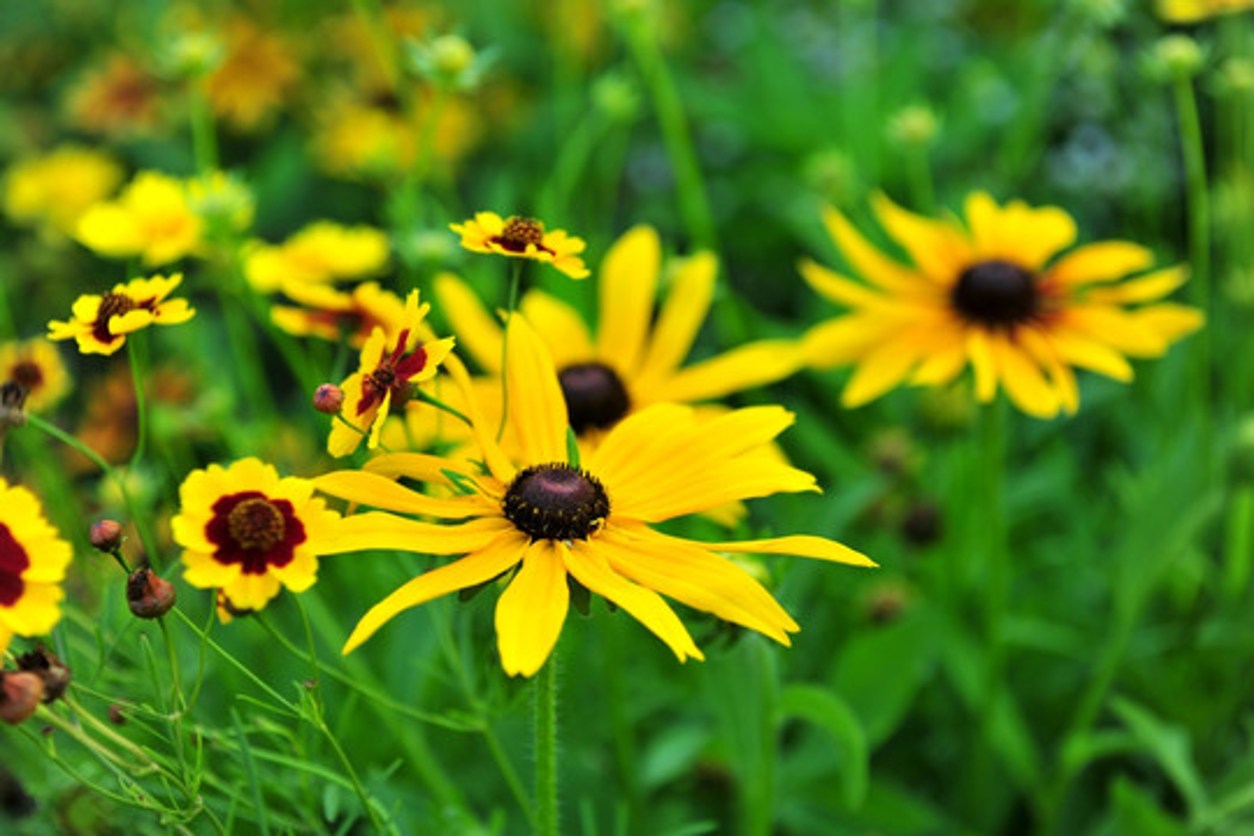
1. Longest side of the blurred yellow flower at <992, 305> — how long? Reply in plain English.
The longest visible dimension of the blurred yellow flower at <992, 305> is 9 centimetres.
2. Depth reading at the flower disc florets at <556, 502>? Reply in plain English.
Relative to the camera, the flower disc florets at <556, 502> sits at a depth of 35 centimetres.
